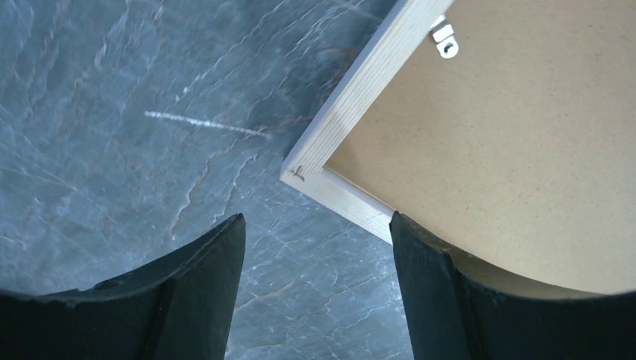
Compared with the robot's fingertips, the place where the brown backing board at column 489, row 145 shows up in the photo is higher.
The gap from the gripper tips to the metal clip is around 0.107 meters.
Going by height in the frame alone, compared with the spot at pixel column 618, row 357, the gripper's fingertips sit higher.
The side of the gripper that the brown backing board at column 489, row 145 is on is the right.
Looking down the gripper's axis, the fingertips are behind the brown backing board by 0.054 meters.
